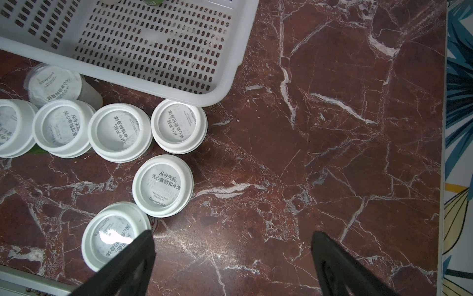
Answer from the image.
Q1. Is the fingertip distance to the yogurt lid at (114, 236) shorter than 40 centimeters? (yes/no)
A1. yes

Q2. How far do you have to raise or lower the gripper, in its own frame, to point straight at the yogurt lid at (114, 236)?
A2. down by 9.3 centimeters

